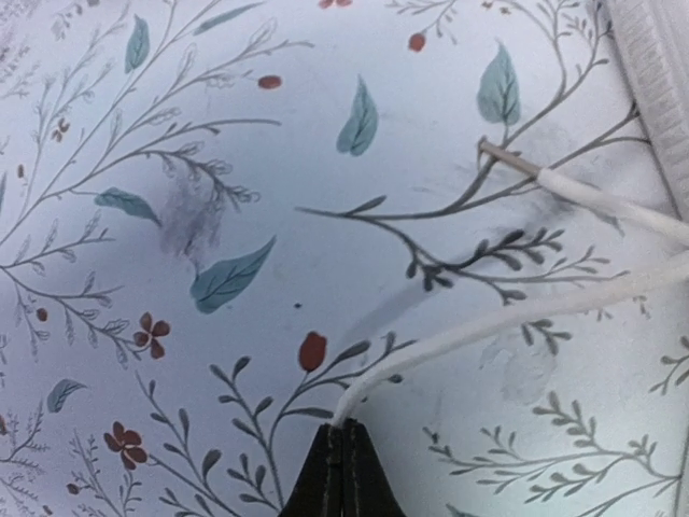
Which object lies further away from the lens, the point at [38, 245] or the point at [410, 405]?
Options: the point at [38, 245] | the point at [410, 405]
Answer: the point at [38, 245]
How far is the point at [393, 148] located from the point at [419, 204]?
Options: 2 centimeters | 6 centimeters | 3 centimeters
Answer: 2 centimeters
What's the distance from my viewpoint to the point at [265, 93]?
Options: 11 centimeters | 3 centimeters | 5 centimeters | 22 centimeters
Answer: 11 centimeters
Camera distance of the point at [622, 84]?
Options: 13 centimeters | 9 centimeters | 18 centimeters
Answer: 9 centimeters
What's the distance to the point at [419, 204] from the camera position?
Options: 20 centimeters | 10 centimeters
Answer: 10 centimeters
How far does the camera sit from the point at [393, 148]?
Options: 10 centimeters | 3 centimeters | 6 centimeters
Answer: 10 centimeters
